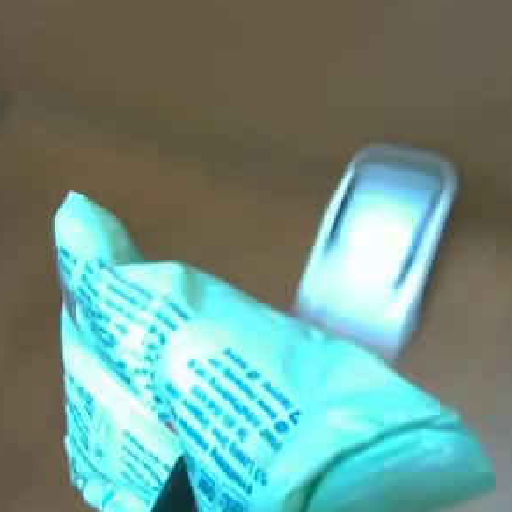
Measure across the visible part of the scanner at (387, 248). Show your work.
Physical size ≈ 9.5 cm
Edges: (320, 226), (433, 263)
Size in the image = sqrt((433 - 320)^2 + (263 - 226)^2) = 119 px
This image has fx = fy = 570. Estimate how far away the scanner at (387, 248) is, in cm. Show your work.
Depth = focal length * physical size / size in the image = 570 * 9.5 / 119 = 45.5 cm
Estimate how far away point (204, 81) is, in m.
0.517
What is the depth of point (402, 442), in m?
0.071
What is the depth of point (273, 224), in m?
0.585
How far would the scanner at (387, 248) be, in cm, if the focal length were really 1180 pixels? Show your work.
Depth = focal length * physical size / size in the image = 1180 * 9.5 / 119 = 94.2 cm
